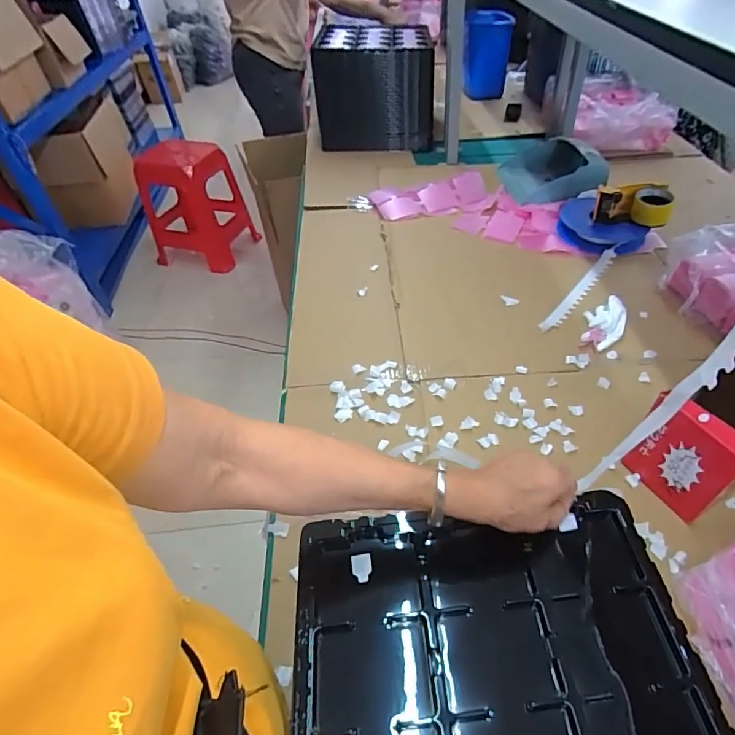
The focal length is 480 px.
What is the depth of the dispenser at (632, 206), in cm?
109.3
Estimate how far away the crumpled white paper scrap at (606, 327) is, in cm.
89.3
